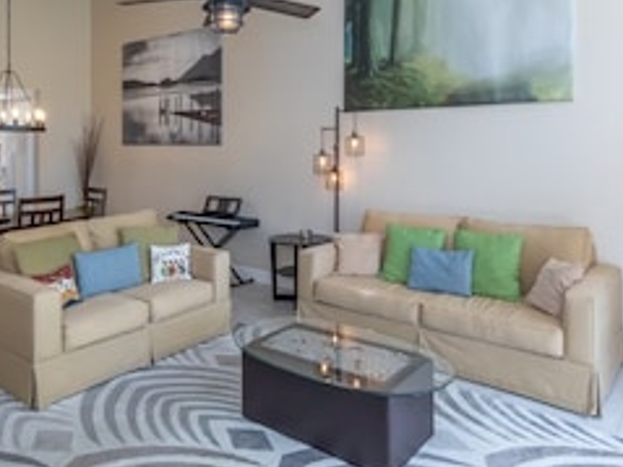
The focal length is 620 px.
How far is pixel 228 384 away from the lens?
392 cm

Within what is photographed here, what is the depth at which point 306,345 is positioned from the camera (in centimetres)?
353

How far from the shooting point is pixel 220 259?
471cm

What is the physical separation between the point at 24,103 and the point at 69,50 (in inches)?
41.2

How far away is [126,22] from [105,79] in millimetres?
872

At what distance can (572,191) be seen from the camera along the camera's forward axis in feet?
14.1

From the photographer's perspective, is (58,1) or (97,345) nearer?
(97,345)

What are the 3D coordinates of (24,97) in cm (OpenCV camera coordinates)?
(-359, -174, 754)

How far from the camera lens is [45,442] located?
3256 millimetres

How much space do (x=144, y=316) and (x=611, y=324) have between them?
9.44 feet

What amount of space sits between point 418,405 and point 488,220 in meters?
1.96

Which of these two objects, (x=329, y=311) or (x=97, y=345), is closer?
(x=97, y=345)

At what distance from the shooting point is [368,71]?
17.0ft

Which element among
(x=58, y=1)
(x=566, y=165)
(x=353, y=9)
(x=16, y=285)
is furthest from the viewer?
(x=58, y=1)

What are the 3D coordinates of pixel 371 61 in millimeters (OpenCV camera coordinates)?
(517, -1504, 5149)

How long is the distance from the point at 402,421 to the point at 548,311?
1.40 metres

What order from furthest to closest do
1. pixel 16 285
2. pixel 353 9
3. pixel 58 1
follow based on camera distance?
1. pixel 58 1
2. pixel 353 9
3. pixel 16 285

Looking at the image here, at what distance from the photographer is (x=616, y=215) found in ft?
13.7

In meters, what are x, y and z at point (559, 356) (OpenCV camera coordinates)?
(1.37, 0.64, 3.59)

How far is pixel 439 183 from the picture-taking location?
16.2 ft

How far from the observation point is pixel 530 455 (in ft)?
10.4

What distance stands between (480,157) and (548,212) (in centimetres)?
63
